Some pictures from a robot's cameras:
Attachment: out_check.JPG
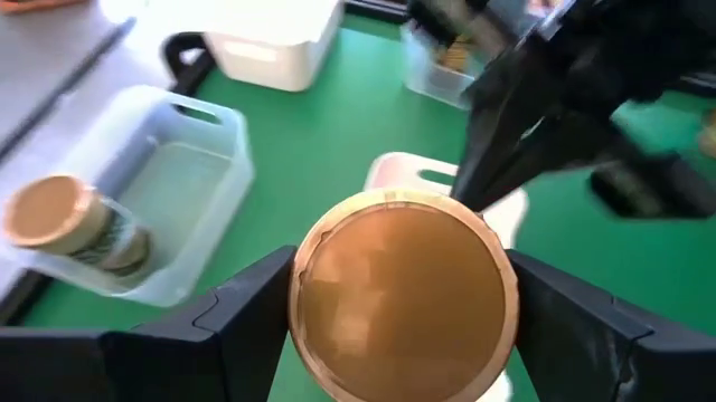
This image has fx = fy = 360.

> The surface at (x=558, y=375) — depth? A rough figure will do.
Somewhere near 0.08 meters.
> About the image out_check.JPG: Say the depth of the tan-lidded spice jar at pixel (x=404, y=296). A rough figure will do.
That's 0.09 meters.
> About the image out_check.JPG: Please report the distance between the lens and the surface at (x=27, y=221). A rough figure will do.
Close to 0.25 meters.
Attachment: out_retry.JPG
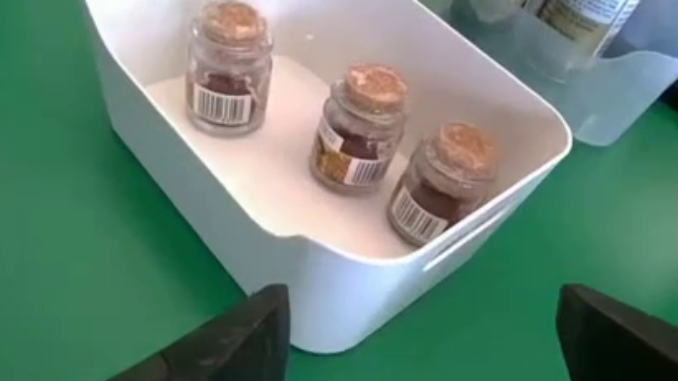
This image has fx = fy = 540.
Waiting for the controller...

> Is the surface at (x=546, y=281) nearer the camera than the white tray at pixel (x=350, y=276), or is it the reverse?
The white tray at pixel (x=350, y=276), it seems.
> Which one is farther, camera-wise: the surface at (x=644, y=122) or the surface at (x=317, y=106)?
The surface at (x=644, y=122).
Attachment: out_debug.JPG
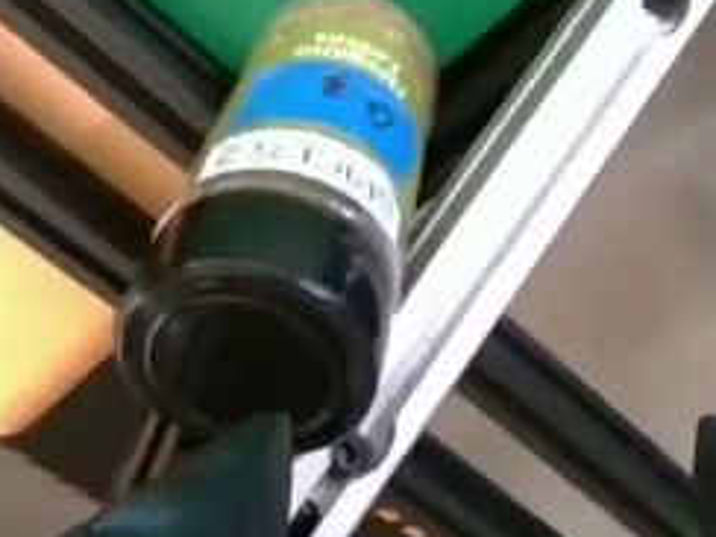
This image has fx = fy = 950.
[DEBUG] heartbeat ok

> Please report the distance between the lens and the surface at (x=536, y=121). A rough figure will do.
Approximately 0.20 meters.
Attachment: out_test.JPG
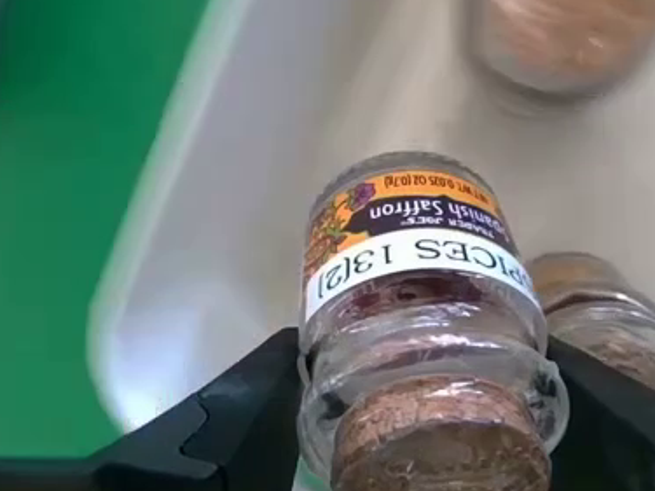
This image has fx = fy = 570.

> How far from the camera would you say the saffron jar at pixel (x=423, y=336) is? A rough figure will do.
About 0.07 meters from the camera.
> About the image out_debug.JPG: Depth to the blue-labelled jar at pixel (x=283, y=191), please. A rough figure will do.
The depth is 0.16 meters.
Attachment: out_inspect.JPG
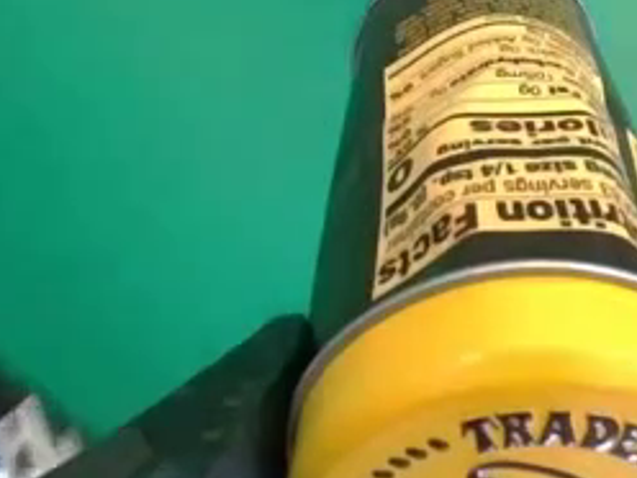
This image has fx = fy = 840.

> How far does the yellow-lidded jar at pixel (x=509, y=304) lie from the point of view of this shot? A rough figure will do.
It's roughly 0.07 meters from the lens.
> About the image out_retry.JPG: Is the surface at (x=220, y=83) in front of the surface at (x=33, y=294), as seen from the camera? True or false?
False
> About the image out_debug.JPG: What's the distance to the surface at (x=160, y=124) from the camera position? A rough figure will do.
0.23 meters or so.
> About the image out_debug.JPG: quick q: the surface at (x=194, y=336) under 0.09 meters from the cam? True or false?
False
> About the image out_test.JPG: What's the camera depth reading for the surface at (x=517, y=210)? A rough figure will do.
It's about 0.16 meters away.
